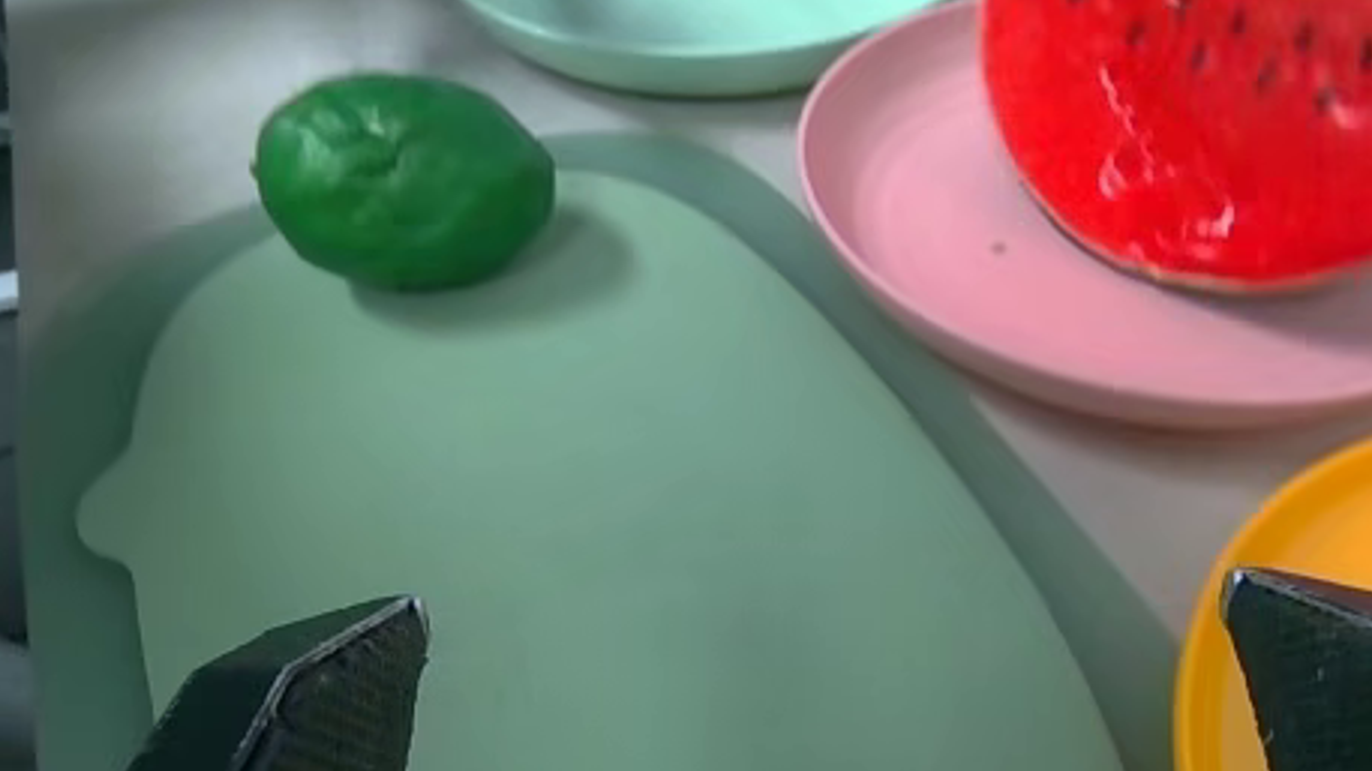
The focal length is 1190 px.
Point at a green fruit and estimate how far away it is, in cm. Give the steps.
Position in the image: (400, 184)
Edges: (259, 183), (553, 183)
Apparent size = 553 − 259 = 294 px
True size ≈ 7.0 cm
Distance from the camera = focal length × true size / apparent size = 1190 × 7.0 / 294 = 28.3 cm
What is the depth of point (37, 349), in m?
0.305
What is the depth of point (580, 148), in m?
0.353
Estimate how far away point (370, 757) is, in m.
0.087
